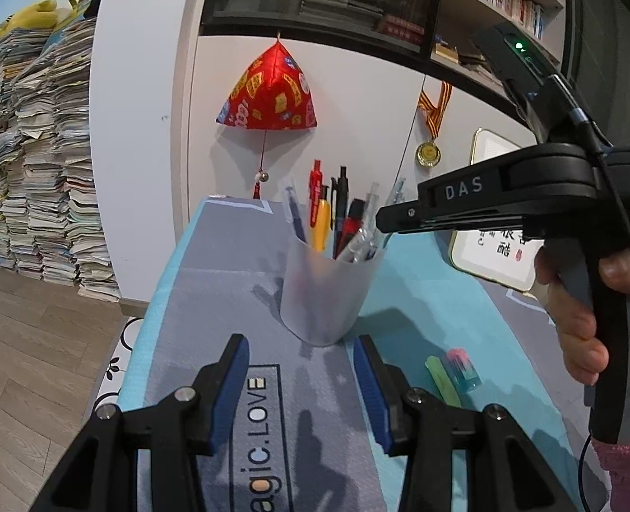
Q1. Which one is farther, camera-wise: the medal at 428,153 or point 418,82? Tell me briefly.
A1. I'd go with the medal at 428,153.

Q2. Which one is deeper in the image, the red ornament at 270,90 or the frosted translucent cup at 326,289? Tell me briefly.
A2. It would be the red ornament.

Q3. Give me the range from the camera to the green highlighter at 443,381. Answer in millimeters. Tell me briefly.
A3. 217 millimetres from the camera.

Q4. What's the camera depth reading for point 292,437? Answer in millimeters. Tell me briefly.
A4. 164 millimetres or so.

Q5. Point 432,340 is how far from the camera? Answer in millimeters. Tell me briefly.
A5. Maybe 271 millimetres.

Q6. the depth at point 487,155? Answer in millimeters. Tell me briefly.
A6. It's about 371 millimetres away.

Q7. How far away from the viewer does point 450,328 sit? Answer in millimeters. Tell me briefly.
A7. Approximately 289 millimetres.

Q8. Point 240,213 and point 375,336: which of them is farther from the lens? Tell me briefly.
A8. Looks like point 240,213.

